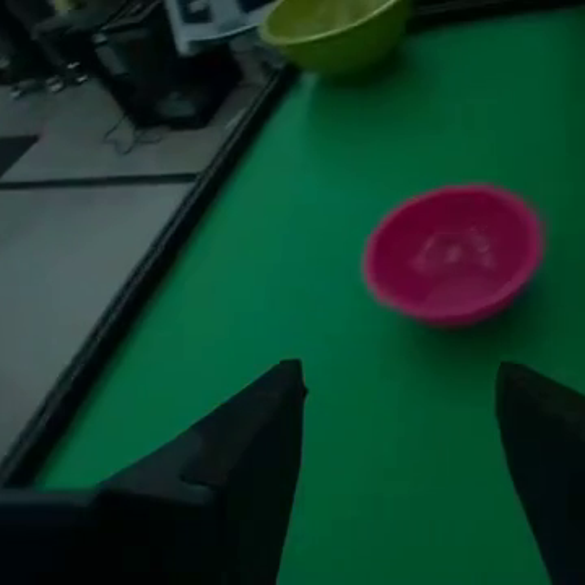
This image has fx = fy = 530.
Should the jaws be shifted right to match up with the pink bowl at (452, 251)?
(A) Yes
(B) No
A
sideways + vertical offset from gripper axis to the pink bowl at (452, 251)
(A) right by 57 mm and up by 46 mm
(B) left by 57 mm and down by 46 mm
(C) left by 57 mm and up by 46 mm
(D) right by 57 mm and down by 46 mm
D
